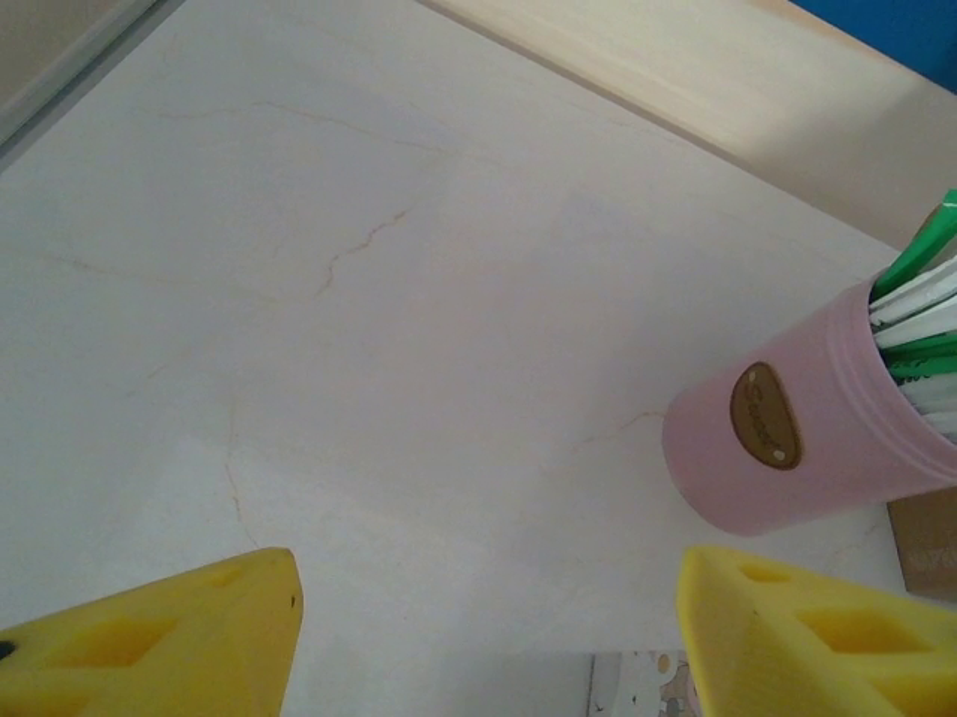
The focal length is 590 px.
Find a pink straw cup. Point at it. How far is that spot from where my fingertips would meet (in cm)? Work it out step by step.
Where the fingertips would meet: pixel (489, 576), depth ~ 9.4 cm
Pink straw cup: pixel (794, 435), depth ~ 28.8 cm
Ahead = object depth - fingertip depth = 28.8 - 9.4 = 19.4 cm
Right of the fingertips ~ 15.4 cm
Down from the fingertips ~ 0.4 cm
Distance = sqrt(ahead**2 + right**2 + down**2) = sqrt(19.4**2 + 15.4**2 + 0.4**2) = 24.8 cm
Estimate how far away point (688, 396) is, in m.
0.378
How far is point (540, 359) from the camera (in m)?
0.380
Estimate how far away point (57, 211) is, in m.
0.319
